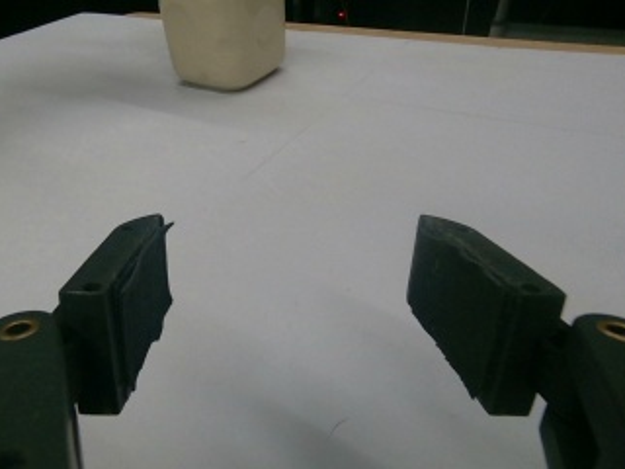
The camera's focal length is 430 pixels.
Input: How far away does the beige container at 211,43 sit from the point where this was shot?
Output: 31.6cm
